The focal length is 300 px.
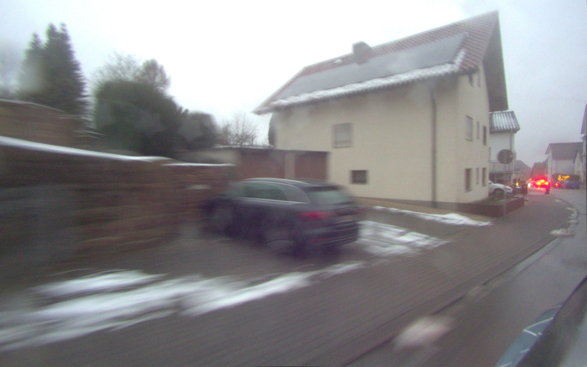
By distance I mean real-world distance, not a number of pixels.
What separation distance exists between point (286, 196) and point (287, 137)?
14.3 meters

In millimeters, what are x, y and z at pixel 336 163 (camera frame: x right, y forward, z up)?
(2675, 17473, 921)

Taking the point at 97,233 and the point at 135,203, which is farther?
the point at 135,203

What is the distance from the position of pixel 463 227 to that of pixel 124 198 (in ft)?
30.5

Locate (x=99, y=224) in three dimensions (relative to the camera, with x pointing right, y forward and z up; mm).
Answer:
(-3300, 5266, -736)

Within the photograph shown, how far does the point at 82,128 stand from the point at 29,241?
20.0 ft

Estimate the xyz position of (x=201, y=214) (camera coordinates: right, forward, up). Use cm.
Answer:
(-234, 809, -89)

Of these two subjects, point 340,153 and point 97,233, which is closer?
point 97,233

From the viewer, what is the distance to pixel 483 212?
505 inches

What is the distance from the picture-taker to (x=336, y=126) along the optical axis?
17402 mm

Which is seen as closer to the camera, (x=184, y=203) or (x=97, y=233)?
(x=97, y=233)

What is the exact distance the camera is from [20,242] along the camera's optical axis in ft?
14.4

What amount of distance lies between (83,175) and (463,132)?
47.3 ft

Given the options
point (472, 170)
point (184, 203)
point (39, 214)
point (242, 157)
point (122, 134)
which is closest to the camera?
point (39, 214)

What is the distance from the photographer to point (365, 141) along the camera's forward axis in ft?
53.3

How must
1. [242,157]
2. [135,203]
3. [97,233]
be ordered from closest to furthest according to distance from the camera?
[97,233]
[135,203]
[242,157]

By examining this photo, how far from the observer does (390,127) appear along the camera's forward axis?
15.3 meters

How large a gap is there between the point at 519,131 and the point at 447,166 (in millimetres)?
20686

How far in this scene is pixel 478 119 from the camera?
1651cm

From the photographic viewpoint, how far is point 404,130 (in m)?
14.8

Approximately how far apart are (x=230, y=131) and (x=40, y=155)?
64633mm

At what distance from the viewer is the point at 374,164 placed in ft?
52.4

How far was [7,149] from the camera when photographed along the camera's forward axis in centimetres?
443
